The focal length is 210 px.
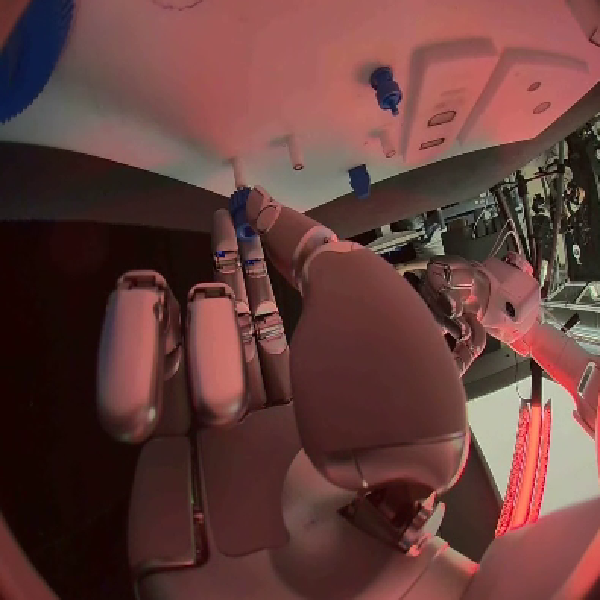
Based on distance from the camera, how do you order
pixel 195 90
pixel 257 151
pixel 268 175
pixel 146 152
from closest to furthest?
pixel 195 90 → pixel 146 152 → pixel 257 151 → pixel 268 175

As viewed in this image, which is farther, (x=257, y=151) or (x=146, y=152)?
(x=257, y=151)

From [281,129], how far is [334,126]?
38mm

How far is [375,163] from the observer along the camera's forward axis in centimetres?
18.5

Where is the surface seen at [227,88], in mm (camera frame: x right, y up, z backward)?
(-34, 78, -71)

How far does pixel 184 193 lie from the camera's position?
0.490 feet

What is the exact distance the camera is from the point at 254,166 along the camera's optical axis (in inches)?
5.63

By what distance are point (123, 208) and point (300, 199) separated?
18.6cm

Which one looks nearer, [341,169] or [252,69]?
[252,69]

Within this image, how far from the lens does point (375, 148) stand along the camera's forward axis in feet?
0.52

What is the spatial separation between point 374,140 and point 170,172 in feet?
0.52

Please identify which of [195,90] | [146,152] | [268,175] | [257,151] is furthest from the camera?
[268,175]

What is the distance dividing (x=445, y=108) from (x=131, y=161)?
0.690 ft

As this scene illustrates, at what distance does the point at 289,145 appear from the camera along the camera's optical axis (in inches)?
4.89

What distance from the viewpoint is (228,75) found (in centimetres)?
6.5

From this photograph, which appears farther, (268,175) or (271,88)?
(268,175)

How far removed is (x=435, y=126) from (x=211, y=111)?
163 mm

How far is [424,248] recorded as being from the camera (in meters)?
1.45

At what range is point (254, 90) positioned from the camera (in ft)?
0.25

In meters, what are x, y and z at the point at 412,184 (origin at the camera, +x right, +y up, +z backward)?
(0.178, 0.144, -0.275)

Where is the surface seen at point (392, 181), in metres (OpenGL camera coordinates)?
(0.129, 0.130, -0.248)

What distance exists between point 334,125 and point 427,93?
6.5cm

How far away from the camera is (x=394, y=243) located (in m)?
1.44
